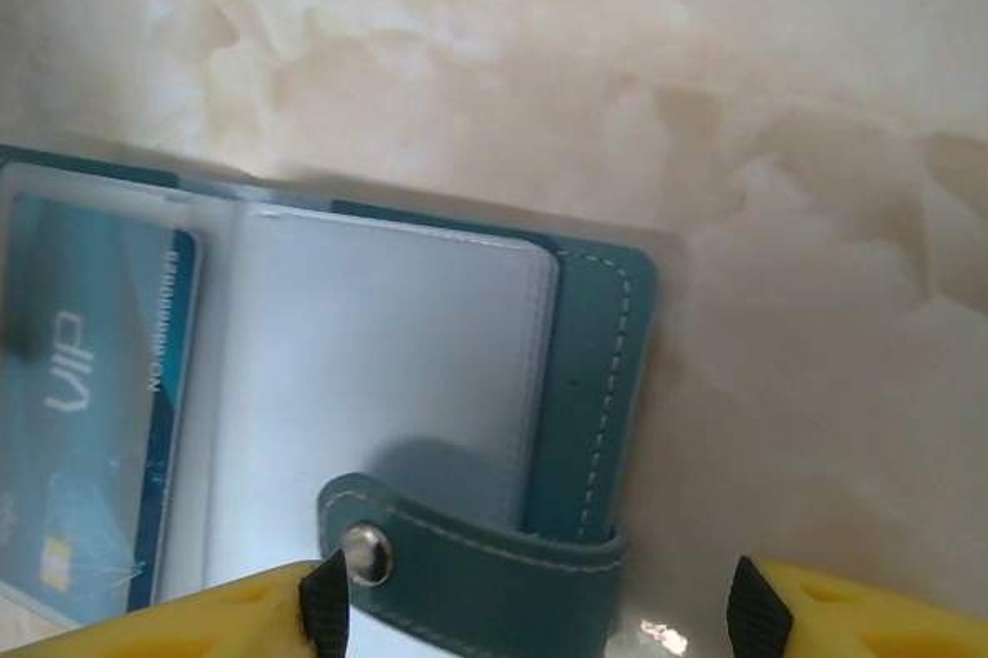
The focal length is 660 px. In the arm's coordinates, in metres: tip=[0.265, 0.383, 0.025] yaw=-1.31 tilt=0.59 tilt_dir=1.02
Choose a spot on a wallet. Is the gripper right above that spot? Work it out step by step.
Wallet: at (592, 357)
Spot straight below the gripper: (537, 592)
Gap right in the image: about 0.006 m
Gap up in the image: about 0.033 m
Image right, in the arm's axes = (cos(yaw), sin(yaw)) = (cos(-1.31), sin(-1.31)) = (0.258, -0.966)
Image up, in the arm's axes = (-sin(yaw), cos(yaw)) = (0.966, 0.258)
Move = gap right * image right + gap up * image up = 0.006 * (0.258, -0.966) + 0.033 * (0.966, 0.258) = (0.033, 0.003) m
New position = tip + move = (0.265, 0.383) + (0.033, 0.003) = (0.298, 0.386) m
Length of the move = sqrt(0.033^2 + 0.003^2) = 0.033 m
Lined up (within 0.02 m)? 0.033 >= 0.02, so no
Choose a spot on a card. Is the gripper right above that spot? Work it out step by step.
Card: at (92, 420)
Spot straight below the gripper: (537, 592)
Gap right in the image: about -0.100 m
Gap up in the image: about 0.018 m
Image right, in the arm's axes = (cos(yaw), sin(yaw)) = (cos(-1.31), sin(-1.31)) = (0.258, -0.966)
Image up, in the arm's axes = (-sin(yaw), cos(yaw)) = (0.966, 0.258)
Move = gap right * image right + gap up * image up = -0.100 * (0.258, -0.966) + 0.018 * (0.966, 0.258) = (-0.008, 0.101) m
New position = tip + move = (0.265, 0.383) + (-0.008, 0.101) = (0.257, 0.484) m
Length of the move = sqrt((-0.008)^2 + 0.101^2) = 0.101 m
Lined up (within 0.02 m)? 0.101 >= 0.02, so no
